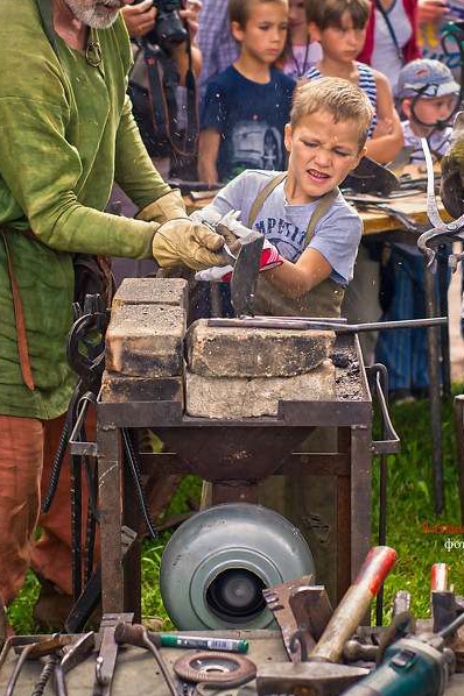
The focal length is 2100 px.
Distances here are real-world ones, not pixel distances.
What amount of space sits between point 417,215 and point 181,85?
1.22 m

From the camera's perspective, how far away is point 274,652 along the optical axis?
4062 mm

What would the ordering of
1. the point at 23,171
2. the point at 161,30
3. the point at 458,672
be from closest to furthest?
the point at 458,672
the point at 23,171
the point at 161,30

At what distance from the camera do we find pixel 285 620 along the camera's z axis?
13.4 feet

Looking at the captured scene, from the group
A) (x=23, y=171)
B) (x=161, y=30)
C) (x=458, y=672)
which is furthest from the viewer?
(x=161, y=30)

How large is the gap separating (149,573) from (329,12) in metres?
3.05

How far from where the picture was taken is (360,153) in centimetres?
637

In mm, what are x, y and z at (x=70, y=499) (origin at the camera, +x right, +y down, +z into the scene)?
(-457, 431, 5948)

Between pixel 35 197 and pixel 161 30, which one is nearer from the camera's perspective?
pixel 35 197

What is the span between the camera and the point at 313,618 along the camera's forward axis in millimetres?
3961

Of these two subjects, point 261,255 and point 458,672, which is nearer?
point 458,672

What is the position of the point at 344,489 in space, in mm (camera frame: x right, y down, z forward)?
(286, 360, 5342)

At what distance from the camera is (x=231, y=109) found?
29.1 feet

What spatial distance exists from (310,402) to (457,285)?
9788mm

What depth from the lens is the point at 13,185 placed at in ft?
17.2

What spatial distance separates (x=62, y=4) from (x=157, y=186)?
1.11 metres

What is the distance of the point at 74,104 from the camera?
5448 mm

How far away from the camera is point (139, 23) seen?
8206 mm

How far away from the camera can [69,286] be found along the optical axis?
5.80m

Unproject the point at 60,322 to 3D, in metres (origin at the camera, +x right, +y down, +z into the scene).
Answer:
(-0.47, -0.07, 5.78)

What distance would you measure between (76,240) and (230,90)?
12.5 feet

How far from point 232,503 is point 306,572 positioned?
25cm

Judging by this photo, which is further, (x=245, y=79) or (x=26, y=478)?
(x=245, y=79)
